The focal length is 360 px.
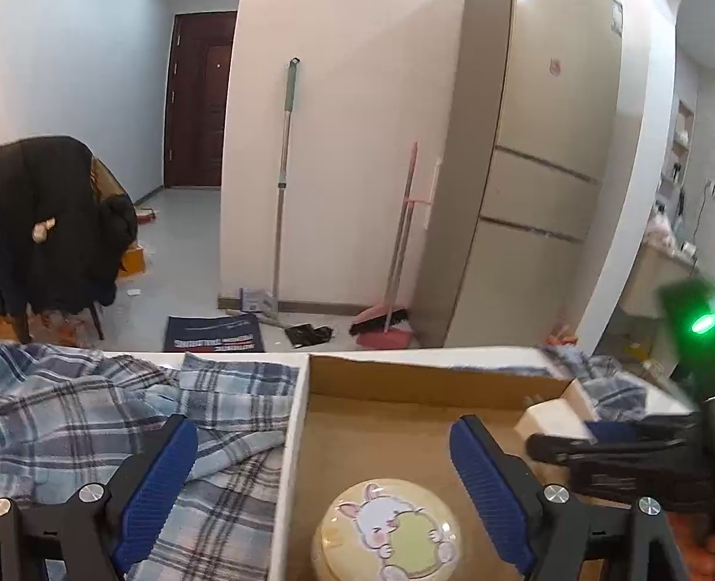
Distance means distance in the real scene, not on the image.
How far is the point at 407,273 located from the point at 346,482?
61.83 inches

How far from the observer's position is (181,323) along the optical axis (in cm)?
150.6

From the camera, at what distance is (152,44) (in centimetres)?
255.9

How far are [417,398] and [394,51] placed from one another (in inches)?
58.52

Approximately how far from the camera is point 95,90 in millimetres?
1857

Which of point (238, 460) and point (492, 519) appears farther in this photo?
point (238, 460)

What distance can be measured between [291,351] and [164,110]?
11.403ft

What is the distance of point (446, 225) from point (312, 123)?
0.687 meters

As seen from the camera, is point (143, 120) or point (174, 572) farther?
point (143, 120)

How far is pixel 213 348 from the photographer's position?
1.403 metres

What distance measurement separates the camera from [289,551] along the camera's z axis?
15.8 cm

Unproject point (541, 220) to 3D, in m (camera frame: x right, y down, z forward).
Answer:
(0.674, -0.261, 1.187)

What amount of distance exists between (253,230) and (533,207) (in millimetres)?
1147

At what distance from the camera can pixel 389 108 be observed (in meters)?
1.391

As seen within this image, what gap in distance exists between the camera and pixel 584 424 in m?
0.214

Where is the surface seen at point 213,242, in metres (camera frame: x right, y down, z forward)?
(-1.023, -0.360, 2.438)

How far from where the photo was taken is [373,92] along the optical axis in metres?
1.354

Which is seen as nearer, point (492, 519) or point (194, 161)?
point (492, 519)

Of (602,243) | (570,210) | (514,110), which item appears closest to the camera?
(514,110)

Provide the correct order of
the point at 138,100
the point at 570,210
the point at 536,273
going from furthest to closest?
the point at 138,100, the point at 536,273, the point at 570,210

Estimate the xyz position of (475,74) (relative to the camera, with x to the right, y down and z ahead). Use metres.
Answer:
(0.466, -0.828, 1.159)

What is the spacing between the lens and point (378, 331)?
161.7cm

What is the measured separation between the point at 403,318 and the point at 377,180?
0.678m
